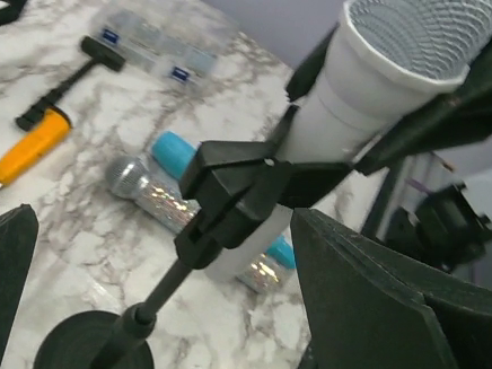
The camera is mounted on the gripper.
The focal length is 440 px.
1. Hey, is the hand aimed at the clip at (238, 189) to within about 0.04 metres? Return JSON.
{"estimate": true}
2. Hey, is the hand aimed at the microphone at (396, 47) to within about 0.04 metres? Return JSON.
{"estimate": false}
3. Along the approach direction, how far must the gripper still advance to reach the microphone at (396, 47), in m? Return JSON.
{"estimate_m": 0.042}
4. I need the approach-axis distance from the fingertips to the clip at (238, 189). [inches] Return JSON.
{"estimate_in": 0.8}
